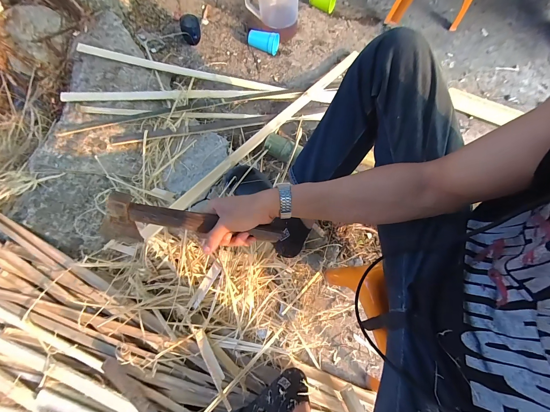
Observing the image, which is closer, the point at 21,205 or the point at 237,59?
the point at 21,205

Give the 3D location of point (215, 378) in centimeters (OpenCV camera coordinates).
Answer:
(-14.2, 40.9, 60.9)

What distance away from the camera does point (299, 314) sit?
68.4cm

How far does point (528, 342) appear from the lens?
0.988ft

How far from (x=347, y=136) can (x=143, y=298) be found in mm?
635

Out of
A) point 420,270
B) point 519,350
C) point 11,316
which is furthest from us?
point 11,316

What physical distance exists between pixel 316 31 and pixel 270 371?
1254mm

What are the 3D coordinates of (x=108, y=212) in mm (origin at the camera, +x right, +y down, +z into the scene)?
(-237, 9, 364)

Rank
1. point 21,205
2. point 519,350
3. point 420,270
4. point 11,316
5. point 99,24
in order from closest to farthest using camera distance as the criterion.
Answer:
point 519,350 < point 420,270 < point 11,316 < point 21,205 < point 99,24

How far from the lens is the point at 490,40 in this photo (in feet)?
3.424

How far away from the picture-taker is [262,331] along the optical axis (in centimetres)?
68.0

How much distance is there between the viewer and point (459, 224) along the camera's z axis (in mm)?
419

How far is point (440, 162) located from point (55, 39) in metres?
1.337

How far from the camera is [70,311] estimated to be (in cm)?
66.0

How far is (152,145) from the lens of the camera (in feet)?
2.696

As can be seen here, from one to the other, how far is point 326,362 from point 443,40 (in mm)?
1281

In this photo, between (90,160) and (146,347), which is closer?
(146,347)

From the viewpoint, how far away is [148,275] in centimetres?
70.7

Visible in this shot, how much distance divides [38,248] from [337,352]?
0.839 m

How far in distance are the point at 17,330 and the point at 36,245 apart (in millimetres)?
211

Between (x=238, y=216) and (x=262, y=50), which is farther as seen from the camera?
(x=262, y=50)

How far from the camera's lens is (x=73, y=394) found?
0.598m

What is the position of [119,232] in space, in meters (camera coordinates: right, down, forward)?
(-0.244, 0.042, 0.402)
